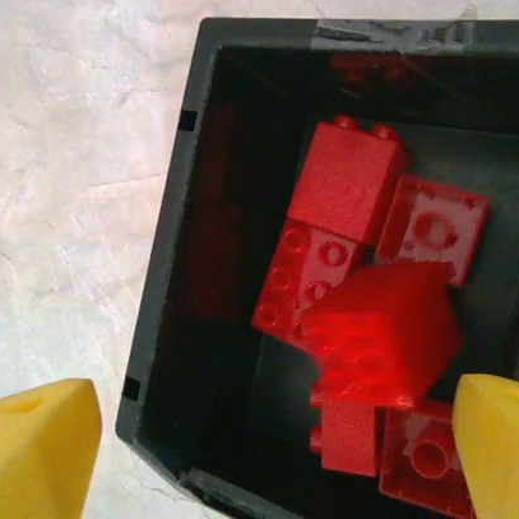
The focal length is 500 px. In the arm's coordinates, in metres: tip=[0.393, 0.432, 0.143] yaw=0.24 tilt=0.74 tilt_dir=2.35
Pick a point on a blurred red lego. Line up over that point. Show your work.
Blurred red lego: at (389, 334)
Going straight down, the gripper lands at: (365, 362)
Error right in the image ≈ 0.008 m
Error up in the image ≈ 0.008 m
Image right, in the arm's axes = (cos(yaw), sin(yaw)) = (cos(0.24), sin(0.24)) = (0.971, 0.238)
Image up, in the arm's axes = (-sin(yaw), cos(yaw)) = (-0.238, 0.971)
Move = error right × image right + error up × image up = 0.008 × (0.971, 0.238) + 0.008 × (-0.238, 0.971) = (0.006, 0.010) m
Goal = tip + move = (0.393, 0.432) + (0.006, 0.010) = (0.399, 0.442) m
Distance to move = √(0.006² + 0.010²) = 0.012 m
Lined up before the move (within 0.02 m)? 0.012 < 0.02, so yes
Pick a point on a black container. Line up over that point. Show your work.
Black container: at (166, 264)
Going straight down, the gripper lands at: (365, 362)
Error right in the image ≈ -0.061 m
Error up in the image ≈ 0.030 m
Image right, in the arm's axes = (cos(yaw), sin(yaw)) = (cos(0.24), sin(0.24)) = (0.971, 0.238)
Image up, in the arm's axes = (-sin(yaw), cos(yaw)) = (-0.238, 0.971)
Move = error right × image right + error up × image up = -0.061 × (0.971, 0.238) + 0.030 × (-0.238, 0.971) = (-0.066, 0.015) m
Goal = tip + move = (0.393, 0.432) + (-0.066, 0.015) = (0.327, 0.447) m
Distance to move = √((-0.066)² + 0.015²) = 0.068 m
Lined up before the move (within 0.02 m)? 0.068 ≥ 0.02, so no
